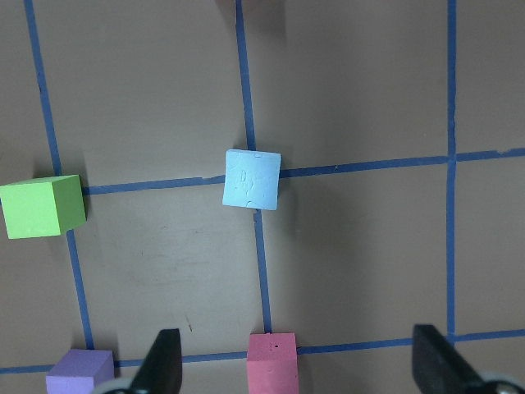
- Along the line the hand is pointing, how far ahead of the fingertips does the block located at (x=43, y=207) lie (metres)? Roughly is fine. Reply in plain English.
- 0.25 meters along the approach axis.
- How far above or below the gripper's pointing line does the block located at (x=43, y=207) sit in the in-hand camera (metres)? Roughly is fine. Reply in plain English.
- Around 0.02 meters up, I think.
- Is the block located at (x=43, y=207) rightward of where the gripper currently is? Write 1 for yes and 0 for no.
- 0
